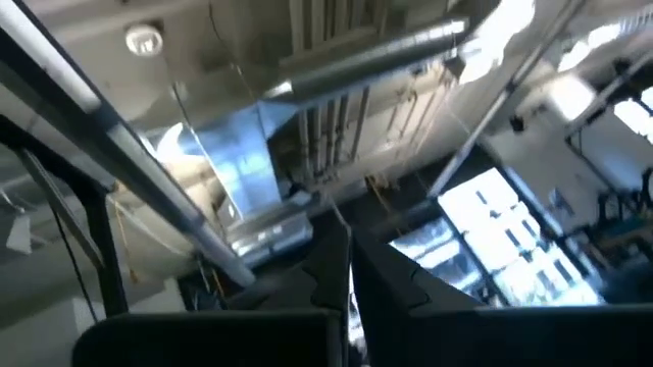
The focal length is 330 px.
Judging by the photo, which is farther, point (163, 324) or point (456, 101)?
point (456, 101)

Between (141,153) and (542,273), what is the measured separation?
4.36 metres

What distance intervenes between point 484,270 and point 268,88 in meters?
3.61

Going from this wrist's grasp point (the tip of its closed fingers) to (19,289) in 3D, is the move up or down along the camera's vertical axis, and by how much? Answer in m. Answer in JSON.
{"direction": "down", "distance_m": 0.858}

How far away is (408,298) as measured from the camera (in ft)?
0.21

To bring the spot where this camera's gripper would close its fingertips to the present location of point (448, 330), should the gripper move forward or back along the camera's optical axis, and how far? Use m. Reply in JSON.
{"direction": "back", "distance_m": 0.063}

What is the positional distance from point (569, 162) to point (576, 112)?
0.58 meters

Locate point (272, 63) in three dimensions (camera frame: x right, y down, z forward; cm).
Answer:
(-33.1, -74.5, 207.5)

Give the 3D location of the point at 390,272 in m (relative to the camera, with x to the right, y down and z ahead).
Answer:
(0.014, 0.020, 0.074)

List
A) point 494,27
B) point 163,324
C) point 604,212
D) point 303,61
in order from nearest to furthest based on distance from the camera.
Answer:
point 163,324 → point 303,61 → point 494,27 → point 604,212

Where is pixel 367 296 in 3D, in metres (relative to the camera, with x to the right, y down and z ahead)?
(0.011, 0.029, 0.085)

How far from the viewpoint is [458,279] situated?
429.7cm

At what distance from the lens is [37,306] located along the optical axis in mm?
2924

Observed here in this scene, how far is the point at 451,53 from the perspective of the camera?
259.6 cm

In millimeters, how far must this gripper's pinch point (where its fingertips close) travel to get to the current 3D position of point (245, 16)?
1917

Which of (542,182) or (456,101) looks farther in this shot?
(542,182)

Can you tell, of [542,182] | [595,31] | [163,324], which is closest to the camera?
[163,324]

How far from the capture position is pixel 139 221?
3.00m

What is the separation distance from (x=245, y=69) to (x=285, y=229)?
8.637ft

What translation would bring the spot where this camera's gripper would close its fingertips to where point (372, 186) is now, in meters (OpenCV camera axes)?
(0.658, 0.025, 4.645)

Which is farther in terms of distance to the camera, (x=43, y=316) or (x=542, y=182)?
(x=542, y=182)

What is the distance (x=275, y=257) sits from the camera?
4674mm

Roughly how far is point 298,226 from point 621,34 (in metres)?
4.07

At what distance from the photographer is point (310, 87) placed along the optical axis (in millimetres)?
2184

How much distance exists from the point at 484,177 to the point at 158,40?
413.6 centimetres

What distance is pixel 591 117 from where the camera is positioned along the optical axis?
142.65 inches

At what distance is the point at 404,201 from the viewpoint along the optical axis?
475.0 cm
